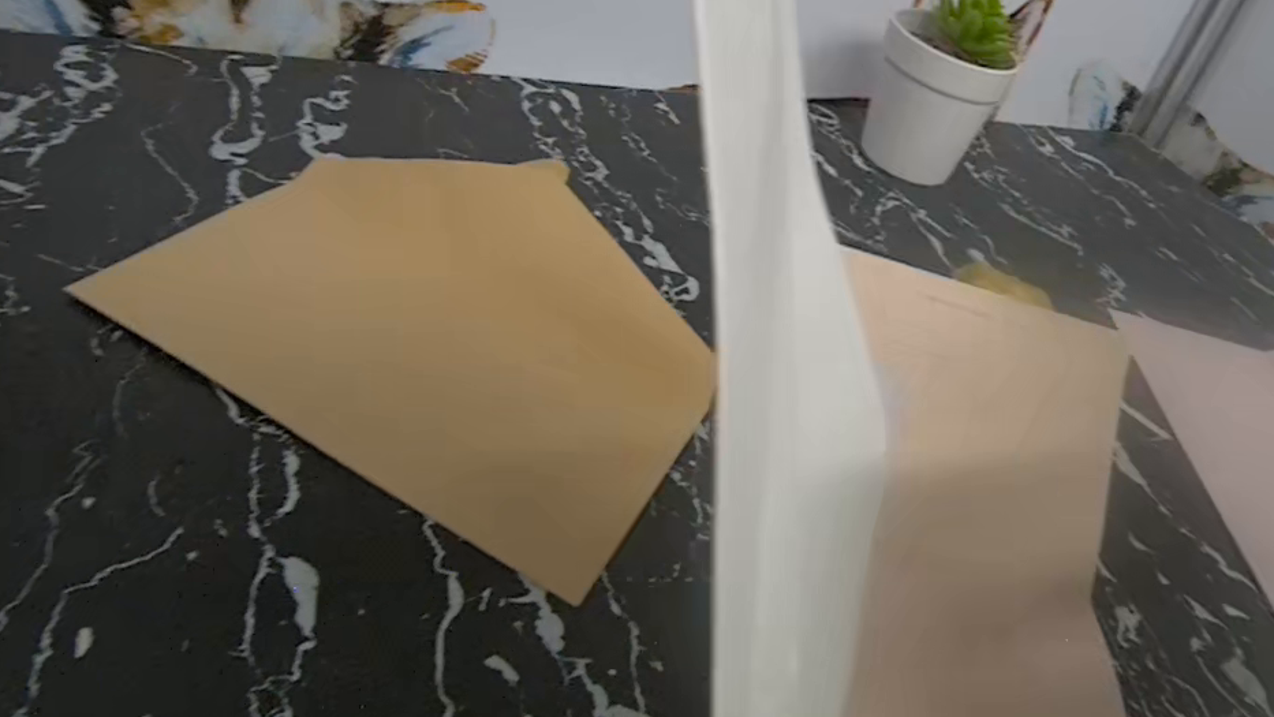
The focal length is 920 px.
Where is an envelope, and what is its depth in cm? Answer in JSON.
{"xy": [419, 305], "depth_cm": 38.0}
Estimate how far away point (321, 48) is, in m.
0.539
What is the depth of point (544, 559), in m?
0.304
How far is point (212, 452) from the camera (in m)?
0.299
